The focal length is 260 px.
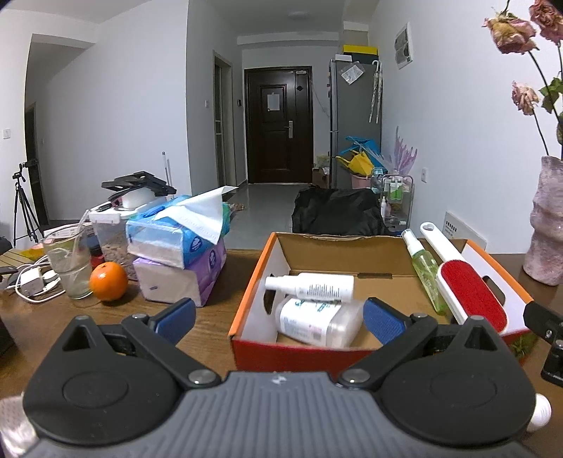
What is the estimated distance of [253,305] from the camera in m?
0.24

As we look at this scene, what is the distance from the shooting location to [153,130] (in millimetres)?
2332

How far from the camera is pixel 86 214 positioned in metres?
0.35

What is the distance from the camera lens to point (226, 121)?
3.62m

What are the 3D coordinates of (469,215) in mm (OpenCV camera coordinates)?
(905, -94, 1018)

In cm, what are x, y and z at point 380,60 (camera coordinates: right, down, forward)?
(109.5, -190.1, 226.3)

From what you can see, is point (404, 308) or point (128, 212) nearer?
point (404, 308)

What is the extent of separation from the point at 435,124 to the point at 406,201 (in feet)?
2.15

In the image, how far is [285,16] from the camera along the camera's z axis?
277.7 cm

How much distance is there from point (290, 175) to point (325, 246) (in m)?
4.33

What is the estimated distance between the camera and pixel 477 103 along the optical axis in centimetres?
83.0

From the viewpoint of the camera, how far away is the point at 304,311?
0.871 feet

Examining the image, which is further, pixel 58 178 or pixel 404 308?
pixel 58 178

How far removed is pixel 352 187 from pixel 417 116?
1146 mm

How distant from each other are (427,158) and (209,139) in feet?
8.06

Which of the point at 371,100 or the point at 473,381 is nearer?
the point at 473,381

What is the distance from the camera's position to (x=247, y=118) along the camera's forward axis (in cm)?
427.1
